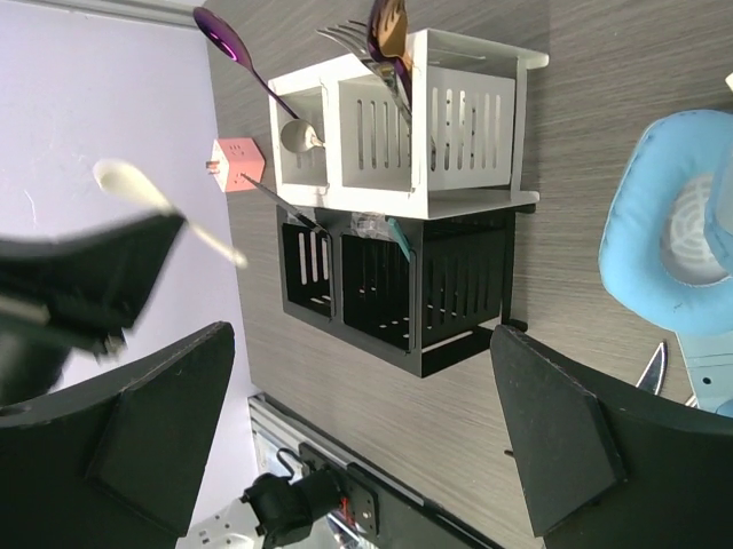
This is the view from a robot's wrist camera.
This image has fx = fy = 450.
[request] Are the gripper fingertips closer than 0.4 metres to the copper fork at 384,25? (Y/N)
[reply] Y
